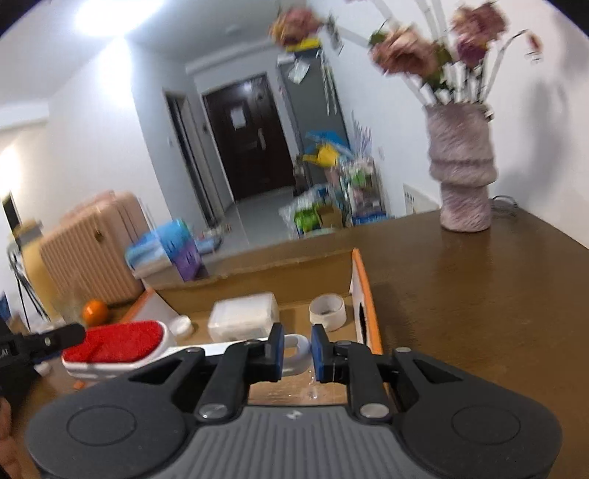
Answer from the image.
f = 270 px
Judging by eye, the spot at pixel (286, 66) is 2.3 metres from the camera.
Judging by eye, the white plastic container located at (243, 315) is 0.3 metres from the camera.
Judging by eye, the spot at pixel (325, 201) is 2.6 metres from the camera.
Judging by eye, the spot at pixel (393, 326) is 0.3 metres from the camera.
Judging by eye, the spot at pixel (240, 47) is 3.3 metres from the camera.
Judging by eye, the spot at pixel (246, 249) is 2.9 metres from the camera.
The z-distance from the camera to the spot at pixel (281, 84) is 2.4 metres.
Taking depth into account, the spot at pixel (281, 84) and the spot at pixel (325, 201) are 1.4 metres apart.
